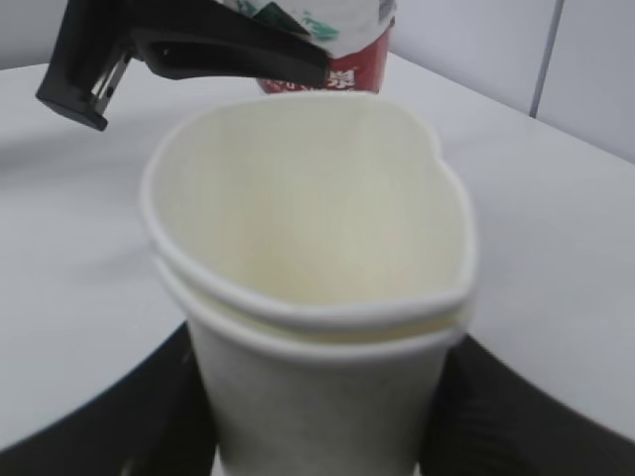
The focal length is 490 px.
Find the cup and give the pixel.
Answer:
(313,288)

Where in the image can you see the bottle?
(327,45)

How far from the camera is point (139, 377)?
0.268 feet

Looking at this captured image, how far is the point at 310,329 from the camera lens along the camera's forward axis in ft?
0.23

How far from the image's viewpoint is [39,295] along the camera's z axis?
274mm

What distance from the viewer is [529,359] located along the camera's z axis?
0.731 feet

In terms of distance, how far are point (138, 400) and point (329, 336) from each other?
0.103 feet

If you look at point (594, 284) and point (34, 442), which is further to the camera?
point (594, 284)

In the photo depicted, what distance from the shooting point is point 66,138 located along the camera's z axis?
452 mm

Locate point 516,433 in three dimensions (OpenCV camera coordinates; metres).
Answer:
(0.026, 0.028, 0.065)

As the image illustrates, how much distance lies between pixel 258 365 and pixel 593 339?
21.3 cm

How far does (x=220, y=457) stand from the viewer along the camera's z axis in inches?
4.09

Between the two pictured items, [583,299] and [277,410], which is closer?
[277,410]

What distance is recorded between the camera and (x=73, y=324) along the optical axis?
253 mm

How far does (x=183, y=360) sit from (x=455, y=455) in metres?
0.05

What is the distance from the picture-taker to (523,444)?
0.202 feet

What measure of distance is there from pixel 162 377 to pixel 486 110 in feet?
1.47

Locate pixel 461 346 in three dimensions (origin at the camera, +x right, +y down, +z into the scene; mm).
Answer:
(26, 24, 91)
